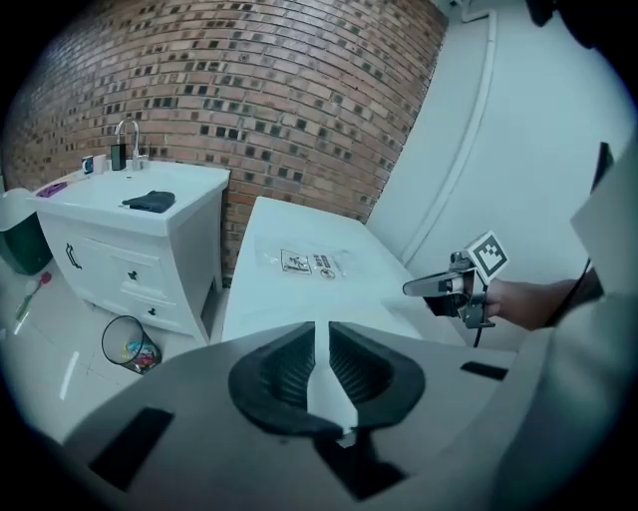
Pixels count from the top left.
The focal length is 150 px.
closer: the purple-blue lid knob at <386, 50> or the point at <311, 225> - not in the image
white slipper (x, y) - not in frame
farther one between the point at <191, 346> and the point at <291, 288> - the point at <191, 346>
depth gap the point at <186, 290> vs the point at <355, 331> - 13 inches
